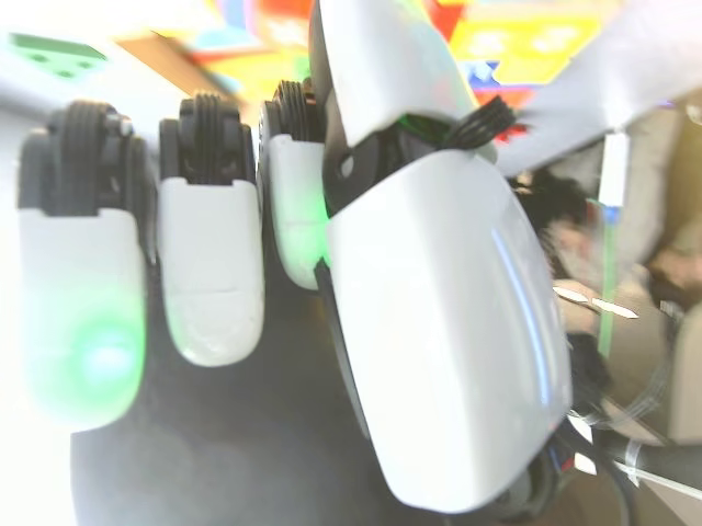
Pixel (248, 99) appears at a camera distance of 309 millimeters.
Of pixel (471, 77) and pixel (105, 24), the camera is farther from pixel (471, 77).
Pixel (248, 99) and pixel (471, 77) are 198 millimeters apart.
